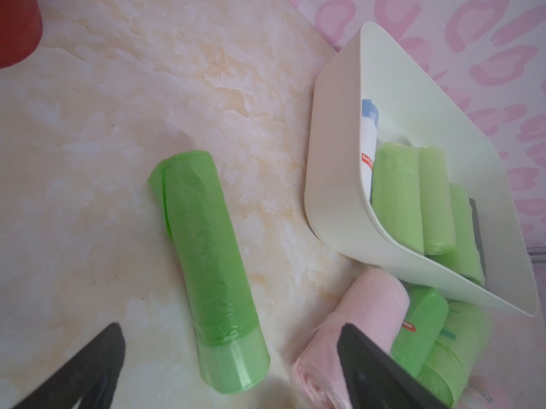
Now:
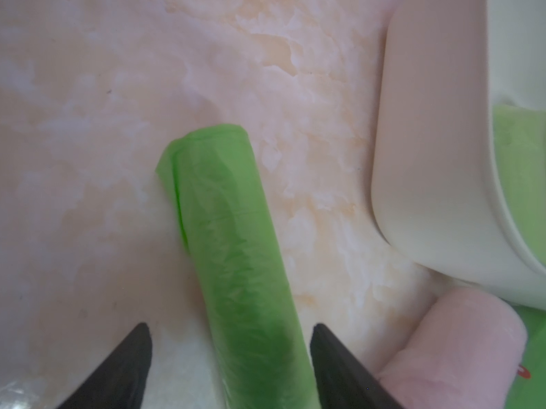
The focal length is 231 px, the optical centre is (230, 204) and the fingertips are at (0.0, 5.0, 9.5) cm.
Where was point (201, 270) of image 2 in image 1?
[180, 246]
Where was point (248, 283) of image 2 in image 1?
[212, 251]
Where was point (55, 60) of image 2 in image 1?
[75, 102]
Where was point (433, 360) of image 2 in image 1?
[345, 316]
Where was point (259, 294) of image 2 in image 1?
[220, 259]
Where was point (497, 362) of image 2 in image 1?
[387, 315]
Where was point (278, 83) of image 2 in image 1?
[236, 122]
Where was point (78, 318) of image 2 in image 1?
[89, 285]
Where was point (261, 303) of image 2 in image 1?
[221, 263]
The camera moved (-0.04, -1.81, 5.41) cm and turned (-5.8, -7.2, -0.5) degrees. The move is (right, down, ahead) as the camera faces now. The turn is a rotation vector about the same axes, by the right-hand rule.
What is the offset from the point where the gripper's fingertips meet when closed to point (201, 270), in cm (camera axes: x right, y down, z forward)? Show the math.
In image 1: (180, 246)
Lens distortion: small
Without the rotation = (180, 246) rotated by (5.8, 7.2, 0.5) degrees = (210, 221)
Parallax in y = 221 - 270 = -49 px
Pixels from centre = 221 - 204 = 17 px
Depth = (focal length * move down - pixels from centre * move ahead) / parallax = (231 * (-1.81) - 17 * 5.41) / (-49) = (-418.11 - 91.97) / (-49) = -510.08 / (-49) = 10.4 cm
Right of the camera ≈ -1.3 cm
Down from the camera ≈ 2.8 cm
From the fingertips = (right, down, depth) - fingertips = (-1.3, 2.8, 10.4) - (0.0, 5.0, 9.5) = (-1.3, -2.2, 0.9) cm
Would closing now pinch that exact spot? no
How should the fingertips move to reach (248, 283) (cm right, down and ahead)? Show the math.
In image 1: (212, 251)
Lens distortion: small
Without the rotation = (212, 251) rotated by (5.8, 7.2, 0.5) degrees = (241, 227)
Parallax in y = 227 - 283 = -56 px
Pixels from centre = 227 - 204 = 23 px
Depth = (focal length * move down - pixels from centre * move ahead) / parallax = (231 * (-1.81) - 23 * 5.41) / (-56) = (-418.11 - 124.43) / (-56) = -542.54 / (-56) = 9.7 cm
Right of the camera ≈ 0.7 cm
Down from the camera ≈ 3.1 cm
From the fingertips = (right, down, depth) - fingertips = (0.7, 3.1, 9.7) - (0.0, 5.0, 9.5) = (0.7, -1.9, 0.2) cm
Would closing now pinch that exact spot? maybe
